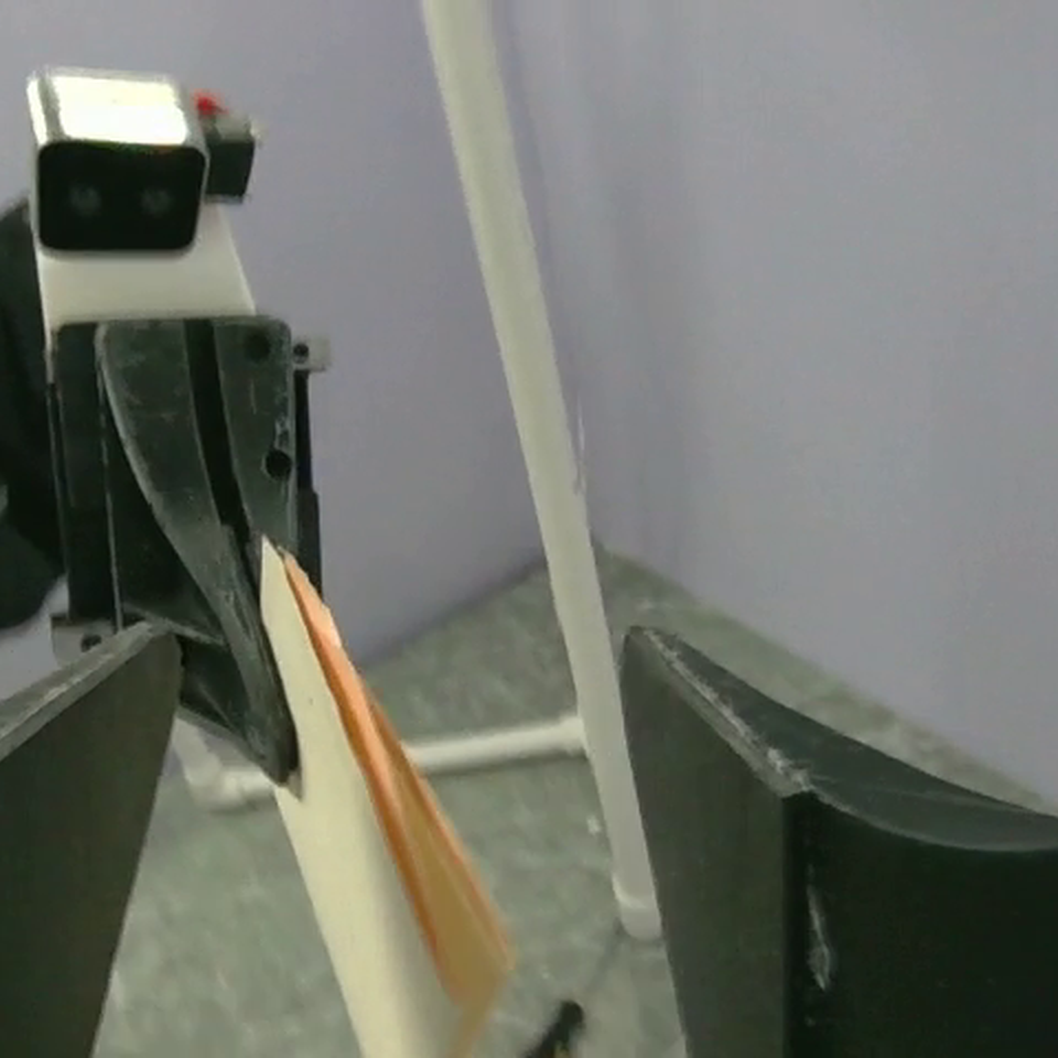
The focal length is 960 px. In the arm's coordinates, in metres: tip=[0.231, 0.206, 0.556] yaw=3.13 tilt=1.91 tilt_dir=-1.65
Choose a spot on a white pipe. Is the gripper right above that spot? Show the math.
White pipe: at (468, 67)
Spot straight below the gripper: (442, 794)
Gap right in the picture: about 0.027 m
Gap up in the picture: about 0.312 m
Picture right, in the arm's axes = (cos(yaw), sin(yaw)) = (cos(3.13), sin(3.13)) = (-1.000, 0.012)
Picture up, in the arm's axes = (-sin(yaw), cos(yaw)) = (-0.012, -1.000)
Move = gap right * picture right + gap up * picture up = 0.027 * (-1.000, 0.012) + 0.312 * (-0.012, -1.000) = (-0.031, -0.312) m
New position = tip + move = (0.231, 0.206) + (-0.031, -0.312) = (0.200, -0.106) m
Distance to move = sqrt((-0.031)^2 + (-0.312)^2) = 0.314 m
Lined up (within 0.02 m)? 0.314 >= 0.02, so no
